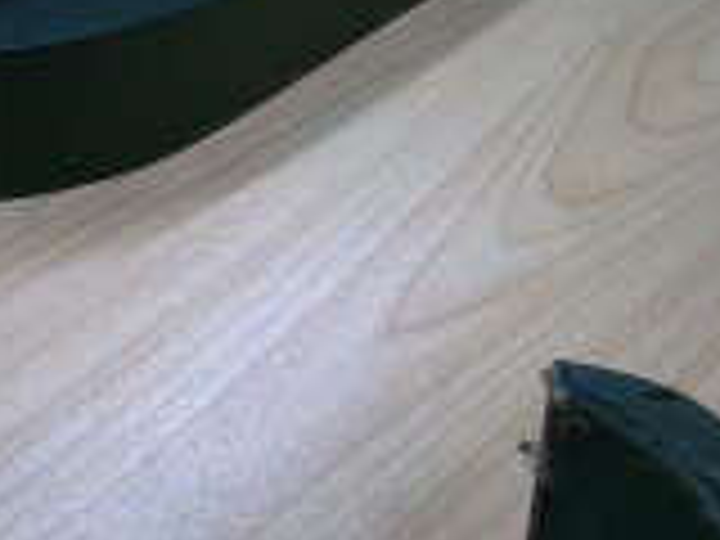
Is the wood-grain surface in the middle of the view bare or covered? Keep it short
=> Bare, nothing on it
Give me the depth of pixel (132, 483). In cm, please.
=> 13.4 cm
Measure the straight-line distance from pixel (222, 407) to the spot @ (87, 101). In cm, please.
=> 5.8 cm
the depth at the spot @ (87, 101), in cm?
=> 16.2 cm
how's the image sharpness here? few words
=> Soft and a bit blurry
What's the z-distance of pixel (47, 263) from the camera, in cm?
=> 16.0 cm
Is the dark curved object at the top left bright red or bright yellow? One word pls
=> Neither
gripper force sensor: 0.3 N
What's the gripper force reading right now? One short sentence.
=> The gripper force reads 0.3 N.
